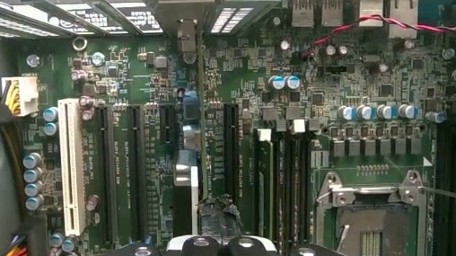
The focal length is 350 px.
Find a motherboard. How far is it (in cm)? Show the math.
Position in the image: (302, 144)
Edge pixels: (24, 138), (435, 148)
Span in the image = √((435 - 24)² + (148 - 138)²) = 411 px
True span ≈ 27.3 cm
Depth = focal length · true span / span in the image = 350 · 27.3 / 411 = 23.2 cm
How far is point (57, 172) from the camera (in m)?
0.23
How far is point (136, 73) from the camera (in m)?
0.23
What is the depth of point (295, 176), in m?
0.23
